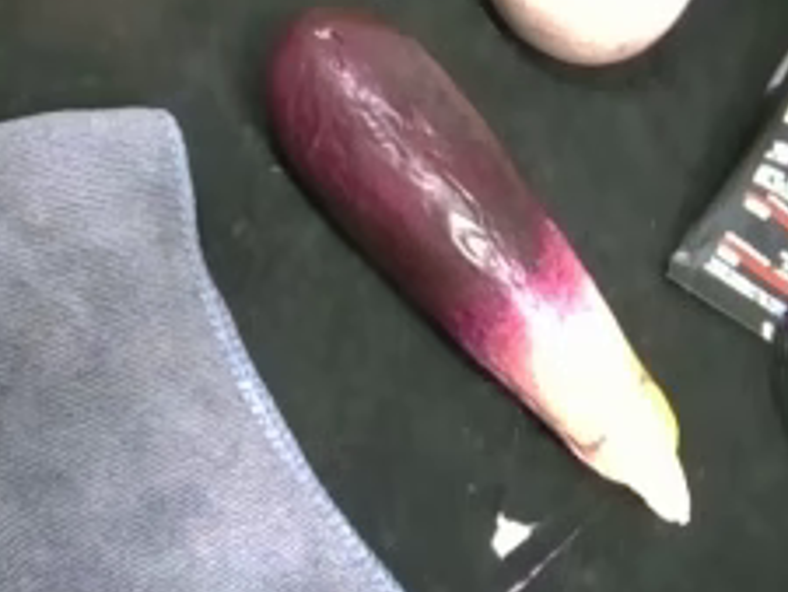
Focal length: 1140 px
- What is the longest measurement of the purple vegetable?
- Roughly 6.3 inches.
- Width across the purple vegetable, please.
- Roughly 1.5 inches.
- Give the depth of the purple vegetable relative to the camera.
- Roughly 11.3 inches.
